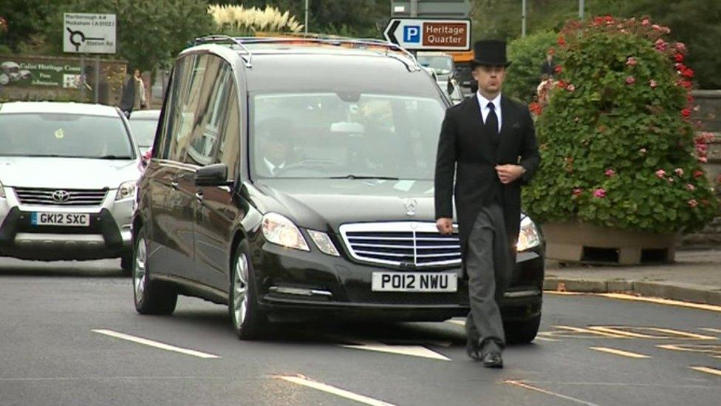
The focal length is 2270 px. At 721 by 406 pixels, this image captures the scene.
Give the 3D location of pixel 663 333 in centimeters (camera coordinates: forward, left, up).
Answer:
(1515, -202, -87)

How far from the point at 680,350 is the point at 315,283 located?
7.47ft

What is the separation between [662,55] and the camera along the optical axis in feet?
74.4

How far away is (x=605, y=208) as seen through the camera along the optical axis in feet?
73.0

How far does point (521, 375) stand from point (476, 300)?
718 millimetres

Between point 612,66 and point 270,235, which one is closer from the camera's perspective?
point 270,235

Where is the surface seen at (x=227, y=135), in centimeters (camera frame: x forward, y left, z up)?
(1516, 88, 45)

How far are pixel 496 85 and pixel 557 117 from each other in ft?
33.1

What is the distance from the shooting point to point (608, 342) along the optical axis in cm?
1422

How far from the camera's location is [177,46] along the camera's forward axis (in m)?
74.8

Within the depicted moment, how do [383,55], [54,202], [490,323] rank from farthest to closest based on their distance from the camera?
[54,202], [383,55], [490,323]

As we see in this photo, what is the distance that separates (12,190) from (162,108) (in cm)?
456

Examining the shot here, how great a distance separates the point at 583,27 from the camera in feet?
76.0

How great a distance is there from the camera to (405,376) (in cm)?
1185

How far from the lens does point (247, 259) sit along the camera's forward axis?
13914 millimetres

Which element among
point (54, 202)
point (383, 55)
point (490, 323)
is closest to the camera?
point (490, 323)

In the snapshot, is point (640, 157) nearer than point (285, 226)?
No

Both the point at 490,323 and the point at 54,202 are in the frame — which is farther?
the point at 54,202

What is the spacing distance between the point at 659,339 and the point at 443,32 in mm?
15100

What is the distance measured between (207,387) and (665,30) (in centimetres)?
1251

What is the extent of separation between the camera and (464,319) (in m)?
16.3

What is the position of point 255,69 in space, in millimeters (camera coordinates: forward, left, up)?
(15312, 710, 902)

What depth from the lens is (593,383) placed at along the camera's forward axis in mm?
11711
